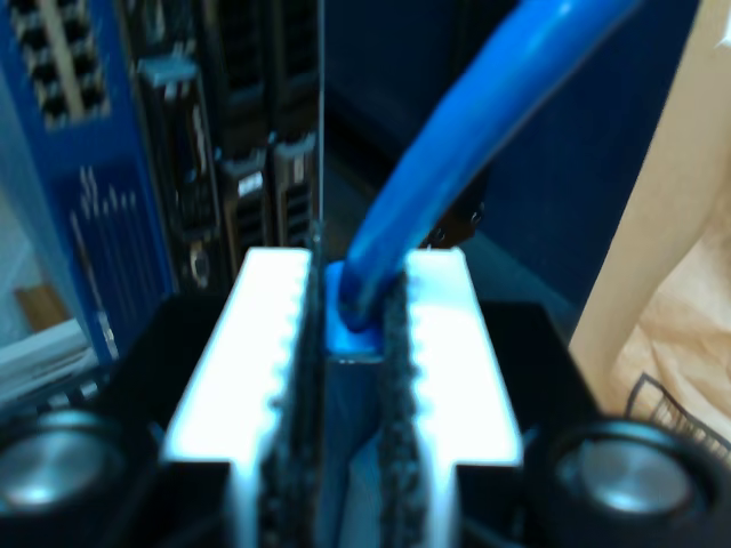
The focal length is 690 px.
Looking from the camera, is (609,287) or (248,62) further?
(609,287)

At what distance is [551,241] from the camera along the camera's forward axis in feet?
1.50

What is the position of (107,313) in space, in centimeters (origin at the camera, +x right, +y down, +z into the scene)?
(-12.6, 2.0, 33.2)

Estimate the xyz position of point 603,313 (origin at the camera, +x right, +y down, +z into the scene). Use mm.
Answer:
(124, 23, 378)

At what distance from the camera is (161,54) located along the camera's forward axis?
10.81 inches

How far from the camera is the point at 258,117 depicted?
1.015 ft

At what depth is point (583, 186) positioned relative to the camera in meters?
0.42

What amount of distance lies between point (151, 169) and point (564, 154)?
24.9cm

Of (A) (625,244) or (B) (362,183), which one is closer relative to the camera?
(A) (625,244)

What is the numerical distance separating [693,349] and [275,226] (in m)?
0.20

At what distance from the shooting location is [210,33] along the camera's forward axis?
280 mm

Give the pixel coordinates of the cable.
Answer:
(480, 127)

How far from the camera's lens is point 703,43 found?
0.29 m

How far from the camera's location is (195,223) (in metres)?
0.32

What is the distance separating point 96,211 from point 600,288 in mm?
255

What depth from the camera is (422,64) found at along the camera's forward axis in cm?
50.2

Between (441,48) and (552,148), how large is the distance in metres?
0.11

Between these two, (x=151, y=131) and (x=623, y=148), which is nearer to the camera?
(x=151, y=131)
